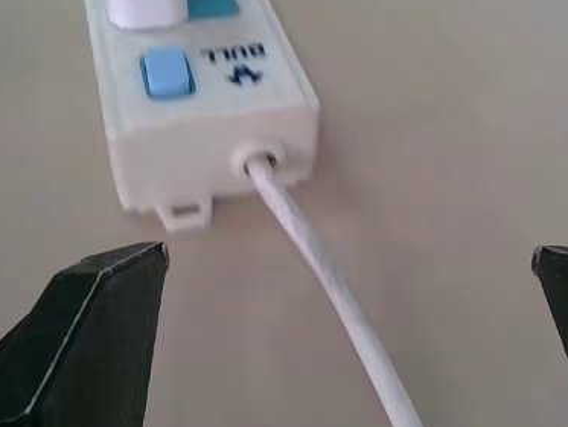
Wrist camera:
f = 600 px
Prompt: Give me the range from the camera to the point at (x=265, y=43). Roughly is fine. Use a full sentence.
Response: From where the picture was taken, the point at (x=265, y=43) is about 0.18 m away.

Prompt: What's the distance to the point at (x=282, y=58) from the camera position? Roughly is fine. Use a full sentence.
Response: Relative to the camera, the point at (x=282, y=58) sits at a depth of 0.18 m.

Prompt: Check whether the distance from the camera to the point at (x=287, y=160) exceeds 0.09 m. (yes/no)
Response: Yes.

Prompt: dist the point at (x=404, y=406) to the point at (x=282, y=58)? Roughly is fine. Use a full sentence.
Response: Between the point at (x=404, y=406) and the point at (x=282, y=58), the distance is 0.10 m.

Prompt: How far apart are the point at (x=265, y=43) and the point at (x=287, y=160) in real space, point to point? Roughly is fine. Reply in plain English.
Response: Straight-line distance, the point at (x=265, y=43) to the point at (x=287, y=160): 0.04 m.

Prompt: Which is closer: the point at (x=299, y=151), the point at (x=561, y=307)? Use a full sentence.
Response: Of the point at (x=561, y=307) and the point at (x=299, y=151), the one nearer the lens is the point at (x=561, y=307).

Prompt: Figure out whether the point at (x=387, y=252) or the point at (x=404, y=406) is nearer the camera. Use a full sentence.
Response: In this photo, of the point at (x=404, y=406) and the point at (x=387, y=252), the one closer to the camera is the point at (x=404, y=406).

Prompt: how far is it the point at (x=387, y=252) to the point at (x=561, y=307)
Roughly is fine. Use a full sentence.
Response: Going straight from the point at (x=387, y=252) to the point at (x=561, y=307) covers 0.09 m.

